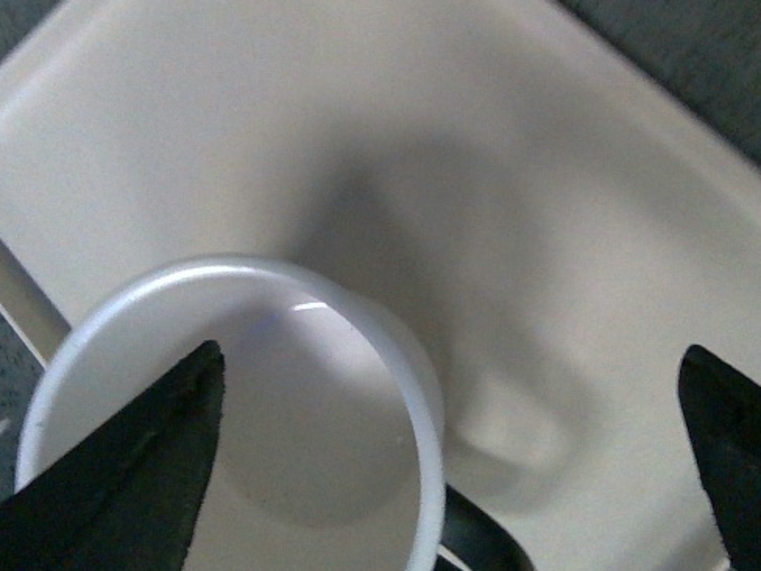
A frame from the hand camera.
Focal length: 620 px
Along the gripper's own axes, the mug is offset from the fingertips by 3.2 centimetres left, 11.3 centimetres down and 5.8 centimetres forward.
